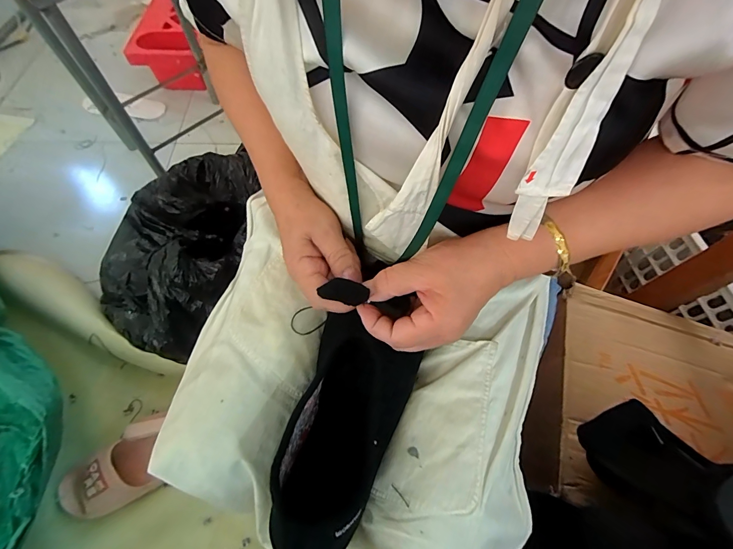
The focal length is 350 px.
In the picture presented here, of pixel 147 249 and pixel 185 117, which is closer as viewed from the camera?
pixel 147 249

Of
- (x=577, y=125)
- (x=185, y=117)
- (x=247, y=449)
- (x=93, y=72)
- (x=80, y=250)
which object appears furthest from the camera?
(x=185, y=117)

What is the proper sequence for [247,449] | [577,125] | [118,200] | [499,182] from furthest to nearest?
[118,200], [247,449], [499,182], [577,125]

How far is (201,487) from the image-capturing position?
0.298 m

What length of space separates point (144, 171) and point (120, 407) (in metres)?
0.724

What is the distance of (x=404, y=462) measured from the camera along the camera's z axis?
0.946 feet

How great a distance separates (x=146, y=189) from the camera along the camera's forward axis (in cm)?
73.9

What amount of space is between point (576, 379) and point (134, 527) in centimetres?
78.7

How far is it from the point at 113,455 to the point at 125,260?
0.364 meters

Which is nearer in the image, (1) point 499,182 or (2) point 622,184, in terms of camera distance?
(1) point 499,182

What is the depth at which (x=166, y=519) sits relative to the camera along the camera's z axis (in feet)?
2.057

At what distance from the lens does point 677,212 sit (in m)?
0.241

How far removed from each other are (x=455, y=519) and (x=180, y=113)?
1321mm

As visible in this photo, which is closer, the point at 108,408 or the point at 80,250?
the point at 108,408

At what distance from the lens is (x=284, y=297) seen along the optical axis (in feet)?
1.146

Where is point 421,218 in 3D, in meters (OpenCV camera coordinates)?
(0.039, -0.040, 0.246)

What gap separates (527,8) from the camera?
0.454 feet

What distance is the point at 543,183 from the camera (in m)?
0.184

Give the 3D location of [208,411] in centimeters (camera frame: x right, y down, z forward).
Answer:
(-13.7, 11.9, 30.0)

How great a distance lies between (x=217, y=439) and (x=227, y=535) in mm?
480

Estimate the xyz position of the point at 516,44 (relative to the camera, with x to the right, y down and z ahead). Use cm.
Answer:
(6.5, -9.9, 14.9)

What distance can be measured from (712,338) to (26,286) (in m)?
1.328

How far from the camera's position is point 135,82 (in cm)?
125.5
